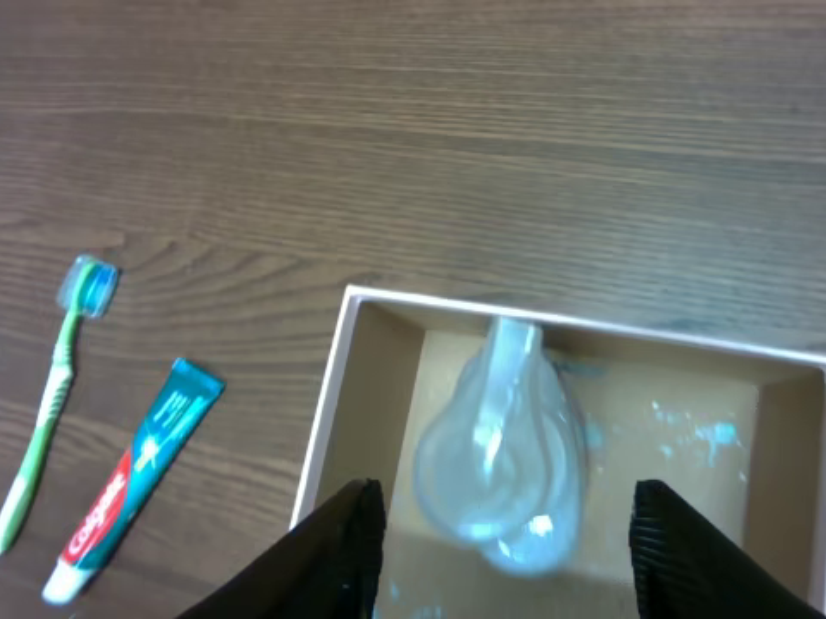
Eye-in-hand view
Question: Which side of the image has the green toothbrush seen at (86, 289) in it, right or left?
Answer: left

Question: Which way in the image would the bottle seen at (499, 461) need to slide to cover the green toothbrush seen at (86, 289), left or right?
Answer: left

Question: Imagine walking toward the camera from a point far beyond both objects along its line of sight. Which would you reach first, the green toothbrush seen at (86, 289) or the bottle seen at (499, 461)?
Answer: the green toothbrush

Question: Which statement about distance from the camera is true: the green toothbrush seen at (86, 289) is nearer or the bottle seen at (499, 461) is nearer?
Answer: the bottle is nearer

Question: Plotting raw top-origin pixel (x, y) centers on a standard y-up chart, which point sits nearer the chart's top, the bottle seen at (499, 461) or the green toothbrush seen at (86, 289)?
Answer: the bottle

